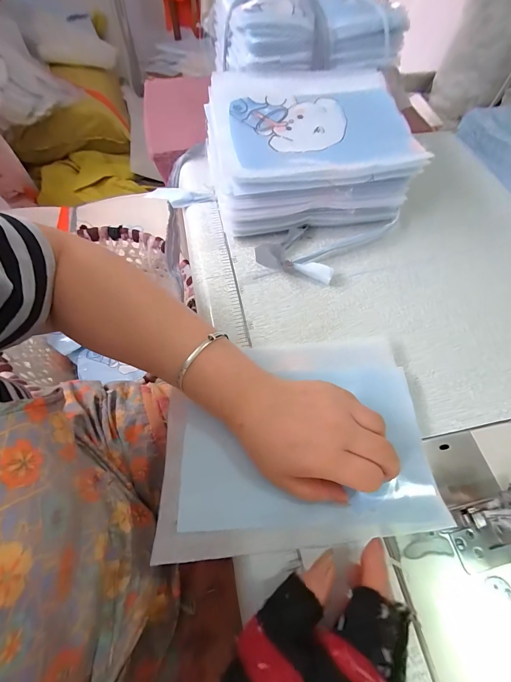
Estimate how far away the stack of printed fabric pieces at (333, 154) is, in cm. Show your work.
Opposite edges: (208, 156), (432, 156)
Physical size ≈ 30.6 cm
Size in the image = 432 − 208 = 224 px
Focal length ≈ 290 px
Depth = focal length × physical size / size in the image = 290 × 30.6 / 224 = 39.6 cm
